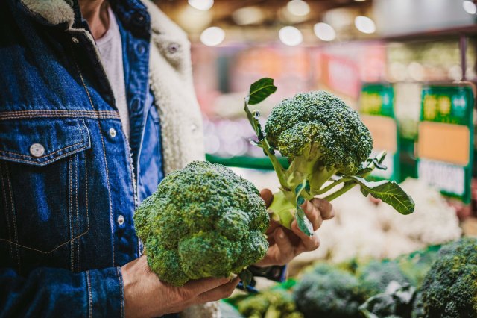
<question>Before I go further, how long is the broccoli located at (317,151) in meters? Roughly is fine. Use a full sentence.</question>
<answer>The physical length of the broccoli located at (317,151) comes to roughly 0.24 m.</answer>
<question>How far into the scene is the broccoli located at (317,151), counting from the camera in meters? Roughly is fine. Use a full sentence.</question>
<answer>Looking through the camera, the broccoli located at (317,151) is about 0.78 m away.</answer>
